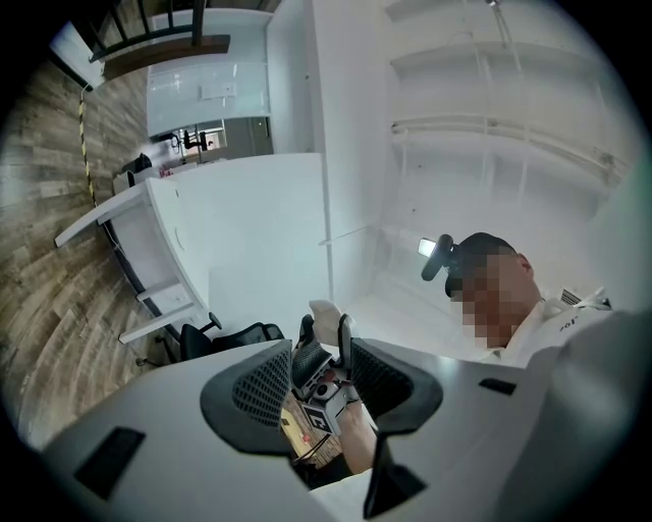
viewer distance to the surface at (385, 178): 2.06 m
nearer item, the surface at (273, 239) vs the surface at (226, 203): The surface at (226, 203)
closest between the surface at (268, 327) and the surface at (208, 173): The surface at (208, 173)
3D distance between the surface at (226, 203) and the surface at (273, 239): 0.57 m
